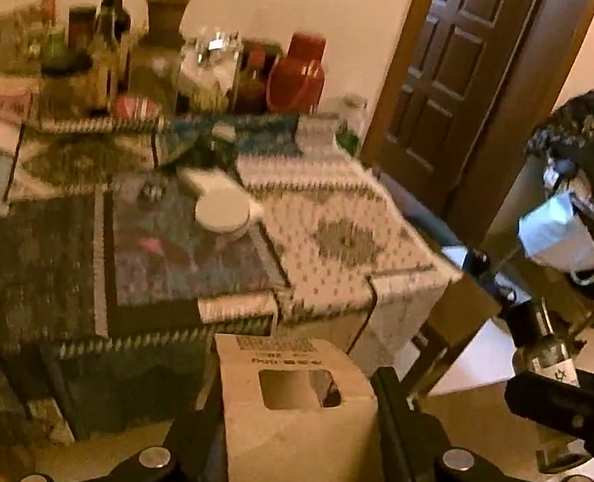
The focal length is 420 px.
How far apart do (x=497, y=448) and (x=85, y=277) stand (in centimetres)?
76.2

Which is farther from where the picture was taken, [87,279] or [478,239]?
[478,239]

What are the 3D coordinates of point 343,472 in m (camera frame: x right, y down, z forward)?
(0.011, 0.054, 0.087)

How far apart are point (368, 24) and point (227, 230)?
86.9 cm

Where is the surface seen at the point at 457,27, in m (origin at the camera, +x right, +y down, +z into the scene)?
(0.788, -1.085, 1.797)

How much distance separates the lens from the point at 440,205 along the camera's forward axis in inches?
85.16

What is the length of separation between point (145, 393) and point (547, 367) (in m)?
0.449

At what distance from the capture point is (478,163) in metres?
1.910

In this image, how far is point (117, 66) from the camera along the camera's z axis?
70.9cm

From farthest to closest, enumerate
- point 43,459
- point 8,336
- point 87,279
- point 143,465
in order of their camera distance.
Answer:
point 43,459
point 87,279
point 8,336
point 143,465

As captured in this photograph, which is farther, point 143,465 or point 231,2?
point 231,2

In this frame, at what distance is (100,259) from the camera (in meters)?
0.456

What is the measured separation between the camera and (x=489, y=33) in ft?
5.437

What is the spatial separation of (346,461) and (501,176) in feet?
6.604

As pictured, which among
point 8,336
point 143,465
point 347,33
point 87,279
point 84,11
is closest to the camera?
point 143,465

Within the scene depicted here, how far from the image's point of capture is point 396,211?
67.6 centimetres

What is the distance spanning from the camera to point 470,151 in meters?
1.937

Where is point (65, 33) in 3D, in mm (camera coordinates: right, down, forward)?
(-485, -446, 710)

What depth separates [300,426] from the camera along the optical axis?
89 mm

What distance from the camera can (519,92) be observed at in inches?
64.02

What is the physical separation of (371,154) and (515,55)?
0.942m

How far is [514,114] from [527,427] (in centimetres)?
146.5

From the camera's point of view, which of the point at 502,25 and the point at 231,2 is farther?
the point at 502,25
